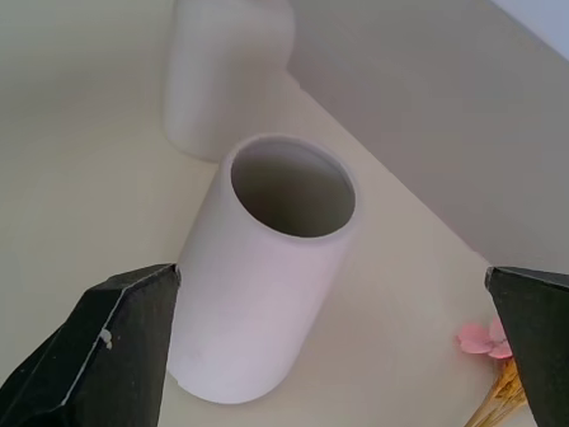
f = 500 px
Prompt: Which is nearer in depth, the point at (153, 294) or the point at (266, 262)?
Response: the point at (153, 294)

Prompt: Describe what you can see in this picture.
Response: Two dark gripper fingers are on either side of an open white cylinder on a pale surface, with another white object behind it and a pink flower with straw-coloured stems at the right.

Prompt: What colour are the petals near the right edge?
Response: Pink

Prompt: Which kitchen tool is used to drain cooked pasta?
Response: A colander

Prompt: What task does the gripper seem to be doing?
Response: Possibly reaching to grasp a white cylinder

